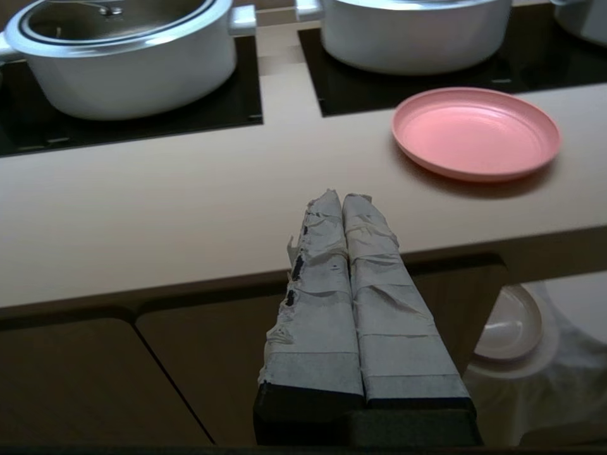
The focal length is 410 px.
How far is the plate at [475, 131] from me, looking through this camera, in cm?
I'd say 54.1 cm.
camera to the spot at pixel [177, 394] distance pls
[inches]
Looks like 21.5 in.
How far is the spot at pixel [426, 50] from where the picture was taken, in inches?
Depth: 24.2 in.
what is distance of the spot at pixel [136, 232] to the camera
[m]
0.443 m from the camera.
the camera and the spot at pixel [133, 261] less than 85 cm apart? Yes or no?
yes
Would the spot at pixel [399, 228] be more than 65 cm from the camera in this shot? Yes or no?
no
